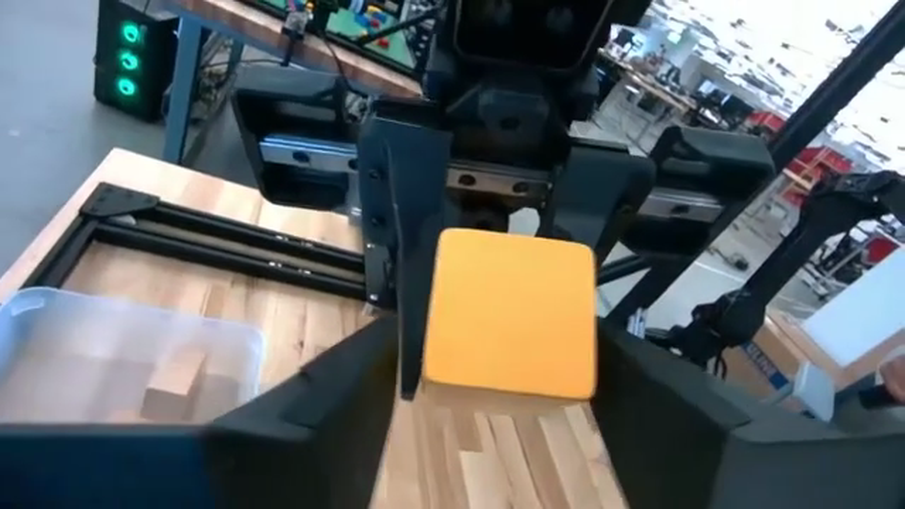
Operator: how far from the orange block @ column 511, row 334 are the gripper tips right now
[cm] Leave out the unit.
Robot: 2.1
